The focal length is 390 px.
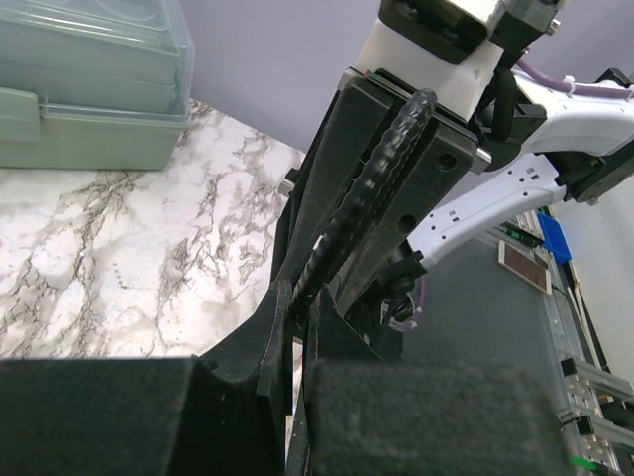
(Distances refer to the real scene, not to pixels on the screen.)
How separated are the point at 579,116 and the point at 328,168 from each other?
28.3 centimetres

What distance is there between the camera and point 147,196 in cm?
55.6

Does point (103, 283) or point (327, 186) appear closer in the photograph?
point (327, 186)

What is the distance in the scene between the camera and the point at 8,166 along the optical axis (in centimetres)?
47.8

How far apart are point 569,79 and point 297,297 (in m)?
0.352

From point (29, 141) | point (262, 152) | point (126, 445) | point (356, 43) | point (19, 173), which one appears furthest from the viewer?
point (262, 152)

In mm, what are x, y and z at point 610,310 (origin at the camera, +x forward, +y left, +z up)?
(2281, -1726, -404)

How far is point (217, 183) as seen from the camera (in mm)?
628

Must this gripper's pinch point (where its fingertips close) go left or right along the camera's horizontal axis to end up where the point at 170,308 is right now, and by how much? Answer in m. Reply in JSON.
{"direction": "left", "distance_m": 0.180}

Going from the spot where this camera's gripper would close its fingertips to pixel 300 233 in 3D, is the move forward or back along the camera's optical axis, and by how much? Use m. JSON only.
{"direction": "forward", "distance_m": 0.030}

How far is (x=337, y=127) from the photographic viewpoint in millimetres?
169

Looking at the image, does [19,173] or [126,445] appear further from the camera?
[19,173]

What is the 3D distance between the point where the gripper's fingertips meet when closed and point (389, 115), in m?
0.084

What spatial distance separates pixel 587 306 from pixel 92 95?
2.848m

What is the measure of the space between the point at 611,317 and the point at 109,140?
8.927 ft

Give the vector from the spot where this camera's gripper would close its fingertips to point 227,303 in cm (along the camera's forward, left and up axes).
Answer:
(37.3, 11.8, -6.3)

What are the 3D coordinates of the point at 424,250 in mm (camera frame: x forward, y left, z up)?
(509, -136, -10)

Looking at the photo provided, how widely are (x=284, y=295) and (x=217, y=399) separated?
81 mm

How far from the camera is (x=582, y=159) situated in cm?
43.1

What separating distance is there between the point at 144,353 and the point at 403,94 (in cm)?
40.9

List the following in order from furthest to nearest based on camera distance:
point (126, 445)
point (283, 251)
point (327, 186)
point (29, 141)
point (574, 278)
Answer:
point (574, 278) → point (29, 141) → point (283, 251) → point (327, 186) → point (126, 445)

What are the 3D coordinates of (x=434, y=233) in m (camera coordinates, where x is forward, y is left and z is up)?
(0.509, -0.149, 0.012)

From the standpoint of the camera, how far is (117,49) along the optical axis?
0.415m

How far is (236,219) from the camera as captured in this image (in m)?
0.606

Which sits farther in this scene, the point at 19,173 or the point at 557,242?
the point at 557,242

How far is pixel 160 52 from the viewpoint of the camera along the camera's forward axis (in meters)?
0.438

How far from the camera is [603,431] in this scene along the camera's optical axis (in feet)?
2.228
